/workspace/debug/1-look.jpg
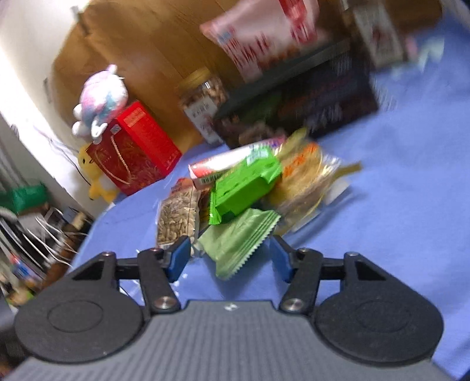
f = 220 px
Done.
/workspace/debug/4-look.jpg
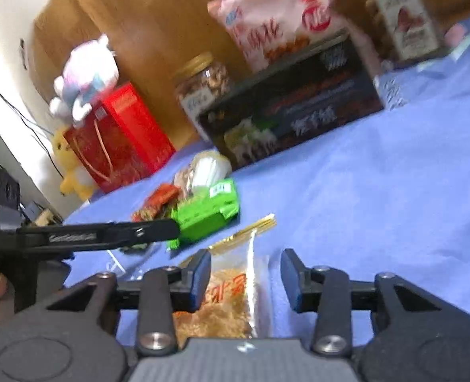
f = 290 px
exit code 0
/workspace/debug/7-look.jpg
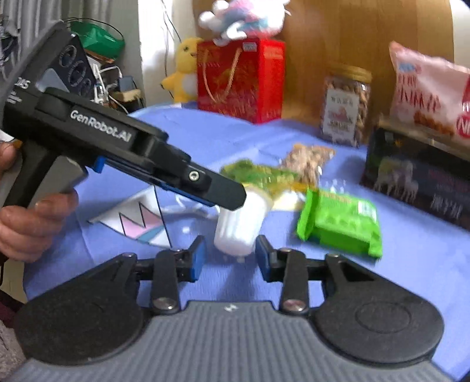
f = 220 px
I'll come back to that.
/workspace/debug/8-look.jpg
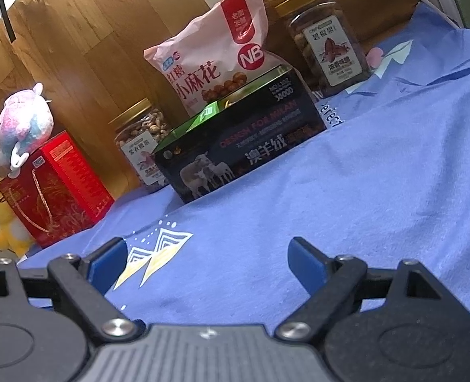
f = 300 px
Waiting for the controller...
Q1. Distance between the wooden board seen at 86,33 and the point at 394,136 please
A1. approximately 56.7 centimetres

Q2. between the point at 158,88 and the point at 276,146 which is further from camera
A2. the point at 158,88

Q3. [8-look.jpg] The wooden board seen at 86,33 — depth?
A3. approximately 48.1 centimetres

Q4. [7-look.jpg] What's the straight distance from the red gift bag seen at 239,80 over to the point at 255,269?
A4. approximately 41.1 centimetres

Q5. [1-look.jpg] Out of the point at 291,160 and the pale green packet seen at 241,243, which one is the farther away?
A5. the point at 291,160

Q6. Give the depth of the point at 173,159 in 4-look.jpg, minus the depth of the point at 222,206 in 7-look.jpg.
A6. 48.1 centimetres

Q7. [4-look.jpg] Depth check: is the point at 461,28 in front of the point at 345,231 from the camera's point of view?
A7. nope

